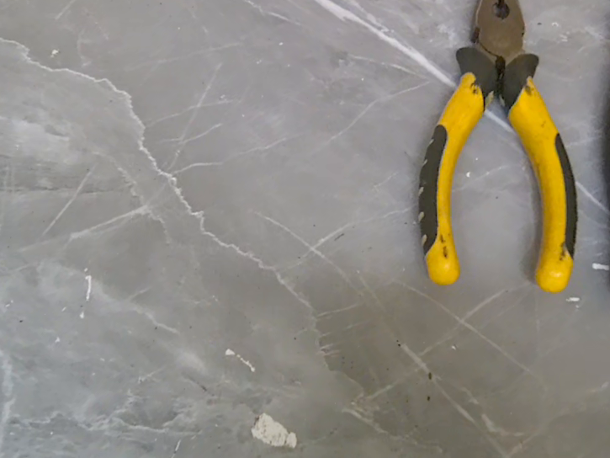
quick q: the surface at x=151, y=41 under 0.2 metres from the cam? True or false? false
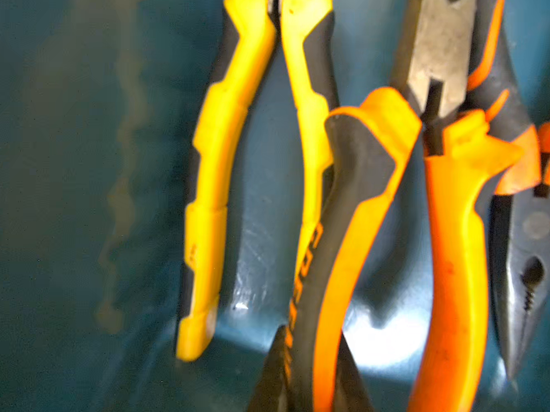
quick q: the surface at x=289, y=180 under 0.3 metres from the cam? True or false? true
